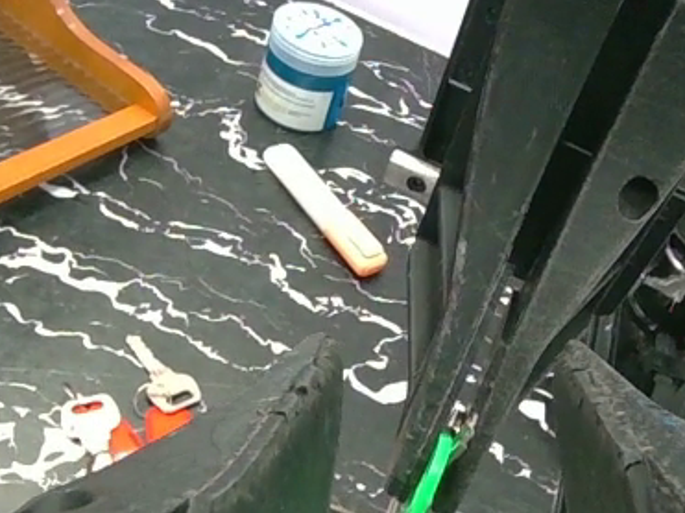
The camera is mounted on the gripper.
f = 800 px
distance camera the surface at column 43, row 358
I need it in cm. Depth: 41.9 centimeters.
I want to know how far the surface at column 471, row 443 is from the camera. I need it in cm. Somewhere near 16.6 centimeters.
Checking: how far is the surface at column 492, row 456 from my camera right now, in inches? Maybe 17.4 inches.
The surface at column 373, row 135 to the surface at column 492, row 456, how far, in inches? Estimated: 11.0 inches.
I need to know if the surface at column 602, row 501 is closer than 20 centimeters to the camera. Yes.
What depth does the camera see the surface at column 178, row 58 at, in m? Depth: 0.621 meters.
